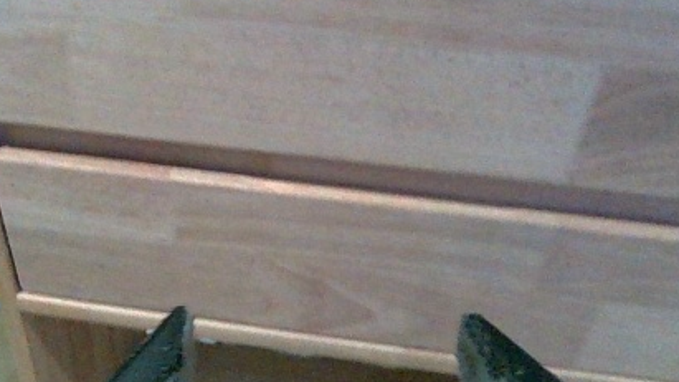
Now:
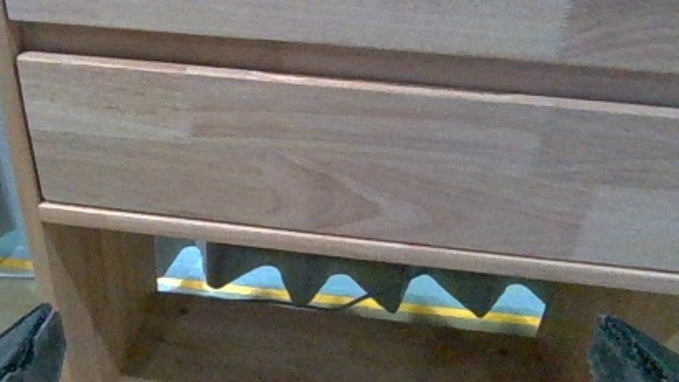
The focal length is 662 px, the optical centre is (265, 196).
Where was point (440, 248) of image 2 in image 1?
[436, 353]
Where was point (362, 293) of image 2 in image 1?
hidden
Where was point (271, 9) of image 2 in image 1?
[261, 121]
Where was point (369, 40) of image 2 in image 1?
[365, 156]
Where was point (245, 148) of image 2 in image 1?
[232, 252]
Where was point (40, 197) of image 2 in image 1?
[18, 287]
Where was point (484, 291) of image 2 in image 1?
hidden
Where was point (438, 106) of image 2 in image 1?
[438, 222]
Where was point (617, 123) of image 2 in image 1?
[627, 244]
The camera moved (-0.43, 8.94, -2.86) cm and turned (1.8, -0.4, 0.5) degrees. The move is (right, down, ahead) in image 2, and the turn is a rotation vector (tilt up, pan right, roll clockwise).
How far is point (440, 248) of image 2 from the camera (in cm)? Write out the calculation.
Same point in image 1: (436, 353)
Lens distortion: small
With the camera's turn undone = (436, 353) rotated by (-1.8, 0.4, -0.5) degrees = (444, 374)
Disparity in y = 374 - 248 = 126 px
Pixels from centre = 374 - 196 = 178 px
Depth = (focal length * move down - pixels from centre * move ahead) / disparity = (662 * 8.94 - 178 * (-2.86)) / 126 = (5918.28 - (-509.08)) / 126 = 6427.36 / 126 = 51.0 cm
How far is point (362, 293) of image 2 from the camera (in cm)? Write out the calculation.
Same point in image 1: hidden, so can't triangulate
Estimated depth ≈ 105.9 cm
